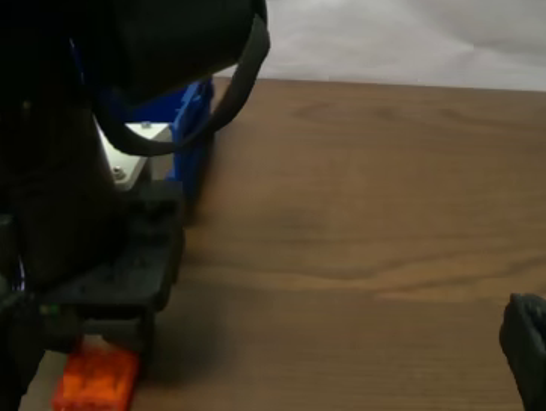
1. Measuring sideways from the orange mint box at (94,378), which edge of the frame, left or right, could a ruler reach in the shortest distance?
left
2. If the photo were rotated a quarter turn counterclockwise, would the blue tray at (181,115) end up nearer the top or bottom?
bottom
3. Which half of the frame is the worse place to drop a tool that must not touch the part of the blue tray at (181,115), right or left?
left
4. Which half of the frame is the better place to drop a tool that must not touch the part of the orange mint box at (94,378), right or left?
right
